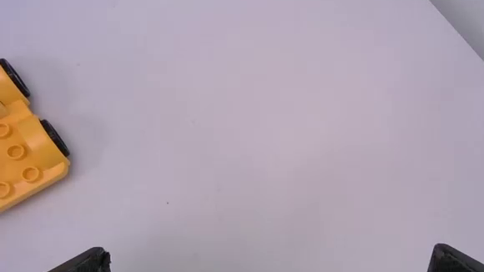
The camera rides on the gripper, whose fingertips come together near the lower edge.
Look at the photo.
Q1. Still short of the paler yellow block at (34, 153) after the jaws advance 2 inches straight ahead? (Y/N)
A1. Y.

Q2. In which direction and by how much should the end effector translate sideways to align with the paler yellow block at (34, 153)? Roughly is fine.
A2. Left: 5 inches.

